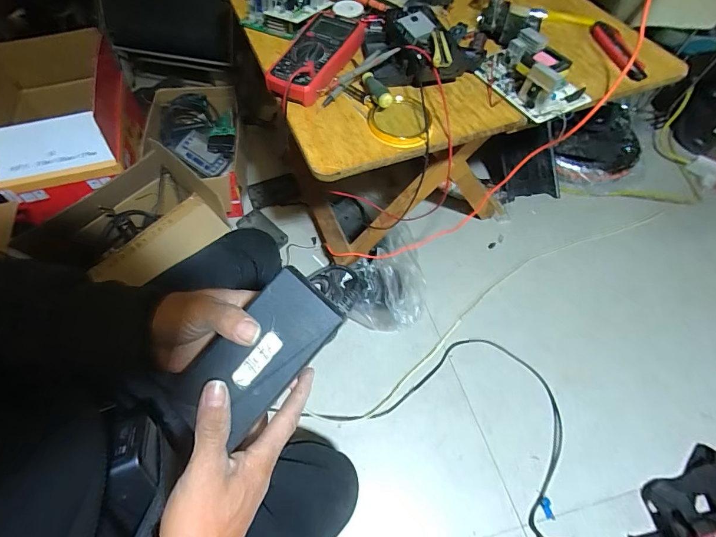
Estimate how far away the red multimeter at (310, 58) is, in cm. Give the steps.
Endpoints: (348, 19), (282, 99)
Actual span ~ 17.2 cm
Apparent span = sqrt((348 - 282)**2 + (99 - 19)**2) = 104 px
Focal length ~ 380 px
Depth = focal length * actual span / apparent span = 380 * 17.2 / 104 = 62.8 cm
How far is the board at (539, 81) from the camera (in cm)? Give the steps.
Endpoints: (519, 30), (583, 107)
Actual span ~ 15.7 cm
Apparent span = sqrt((583 - 519)**2 + (107 - 30)**2) = 100 px
Depth = focal length * actual span / apparent span = 380 * 15.7 / 100 = 59.7 cm
